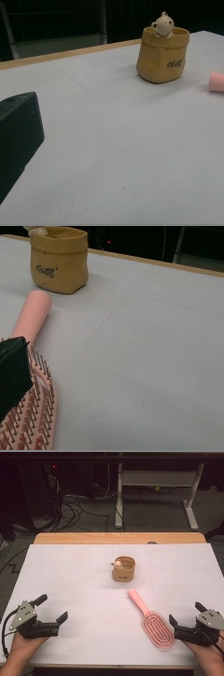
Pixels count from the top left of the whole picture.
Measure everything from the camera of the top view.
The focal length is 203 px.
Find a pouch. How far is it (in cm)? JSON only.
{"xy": [162, 53], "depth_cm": 30.6}
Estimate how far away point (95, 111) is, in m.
0.258
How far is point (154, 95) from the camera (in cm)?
30.1
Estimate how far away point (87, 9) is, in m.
1.681
